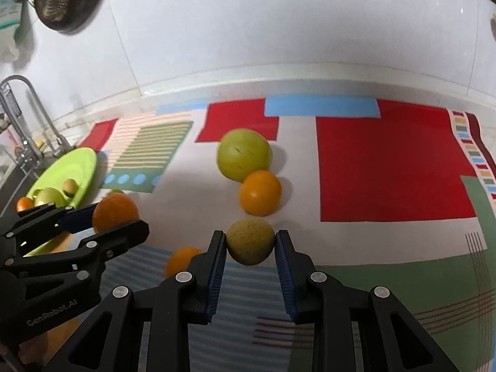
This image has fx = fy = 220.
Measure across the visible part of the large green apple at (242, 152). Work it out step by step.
Real size ≈ 4.8 cm
Edges: (218, 165), (266, 141)
Apparent size = √((266 − 218)² + (165 − 141)²) = 54 px
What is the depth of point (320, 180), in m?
0.20
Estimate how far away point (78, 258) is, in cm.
8.3
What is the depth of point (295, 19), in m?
0.22
